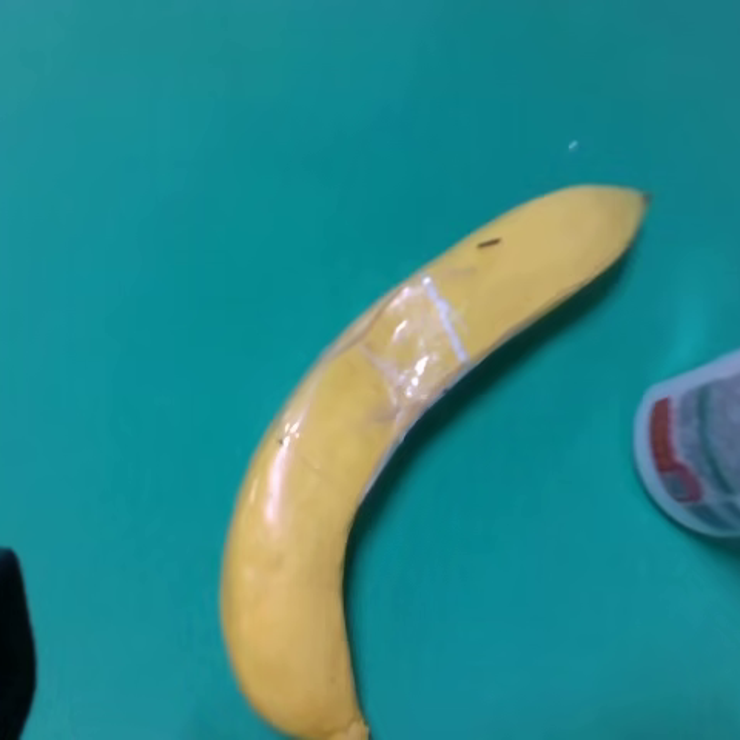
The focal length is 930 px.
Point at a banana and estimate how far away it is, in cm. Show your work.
Location: (500, 278)
Edges: (252, 704), (517, 207)
Apparent size = √((517 - 252)² + (704 - 207)²) = 563 px
True size ≈ 15.1 cm
Depth = focal length · true size / apparent size = 930 · 15.1 / 563 = 24.9 cm
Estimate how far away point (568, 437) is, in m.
0.28
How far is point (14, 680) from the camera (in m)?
0.12
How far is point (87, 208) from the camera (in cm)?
26.4
